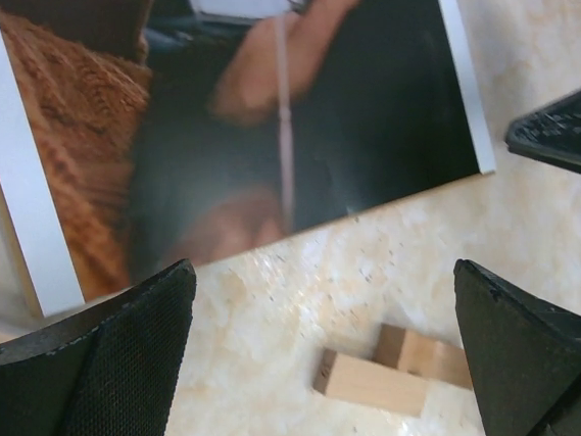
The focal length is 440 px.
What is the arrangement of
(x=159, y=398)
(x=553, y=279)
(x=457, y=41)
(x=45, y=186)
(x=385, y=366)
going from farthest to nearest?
1. (x=553, y=279)
2. (x=457, y=41)
3. (x=385, y=366)
4. (x=45, y=186)
5. (x=159, y=398)

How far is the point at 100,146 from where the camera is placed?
0.208m

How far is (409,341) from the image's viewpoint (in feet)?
0.865

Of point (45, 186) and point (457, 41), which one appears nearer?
point (45, 186)

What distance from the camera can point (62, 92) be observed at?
202 mm

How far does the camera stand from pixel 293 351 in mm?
253

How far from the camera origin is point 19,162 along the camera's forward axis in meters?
0.194

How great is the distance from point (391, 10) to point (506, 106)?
0.129 meters

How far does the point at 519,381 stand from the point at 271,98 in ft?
0.636

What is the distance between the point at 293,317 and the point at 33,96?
166 millimetres

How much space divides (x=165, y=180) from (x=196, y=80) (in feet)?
0.178

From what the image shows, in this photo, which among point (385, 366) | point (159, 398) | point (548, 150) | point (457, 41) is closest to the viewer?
point (159, 398)

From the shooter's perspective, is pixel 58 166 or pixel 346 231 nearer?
pixel 58 166

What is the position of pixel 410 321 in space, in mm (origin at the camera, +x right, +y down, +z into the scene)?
(81, 69, 290)

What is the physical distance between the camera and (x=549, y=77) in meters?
0.366

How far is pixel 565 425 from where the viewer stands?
0.253 ft

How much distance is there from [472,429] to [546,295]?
0.422 ft

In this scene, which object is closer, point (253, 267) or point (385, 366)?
point (253, 267)

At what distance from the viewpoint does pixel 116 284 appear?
20.9cm

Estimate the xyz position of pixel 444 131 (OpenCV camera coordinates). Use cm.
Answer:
(10.9, -6.1, 30.2)

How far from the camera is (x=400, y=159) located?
0.285 metres

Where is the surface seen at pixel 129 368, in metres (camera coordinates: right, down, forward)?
(-0.036, 0.033, 0.101)

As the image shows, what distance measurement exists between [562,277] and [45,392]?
401mm
